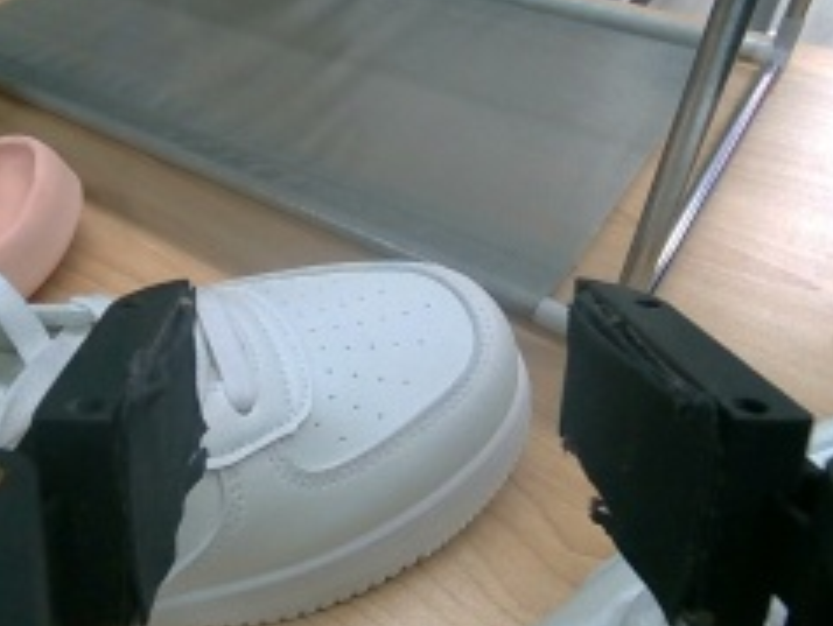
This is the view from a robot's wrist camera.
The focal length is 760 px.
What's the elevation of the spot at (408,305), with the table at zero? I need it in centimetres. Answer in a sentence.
Its height is 5.8cm.
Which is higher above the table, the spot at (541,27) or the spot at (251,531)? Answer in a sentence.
It's the spot at (251,531).
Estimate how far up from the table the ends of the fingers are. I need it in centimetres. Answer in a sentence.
The drop is 13.7cm.
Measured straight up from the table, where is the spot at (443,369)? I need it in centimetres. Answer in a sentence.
Its height is 5.6cm.
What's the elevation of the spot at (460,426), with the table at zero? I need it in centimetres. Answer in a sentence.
Its height is 4.6cm.
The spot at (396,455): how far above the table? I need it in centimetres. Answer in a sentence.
It's 4.9cm up.
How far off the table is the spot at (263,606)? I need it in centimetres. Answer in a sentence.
It's 1.6cm up.
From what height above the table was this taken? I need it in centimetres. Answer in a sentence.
It's 22.2cm up.
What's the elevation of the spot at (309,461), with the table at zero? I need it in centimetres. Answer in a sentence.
It's 5.8cm up.
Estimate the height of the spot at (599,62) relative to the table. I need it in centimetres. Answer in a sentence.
It's 0.0cm up.
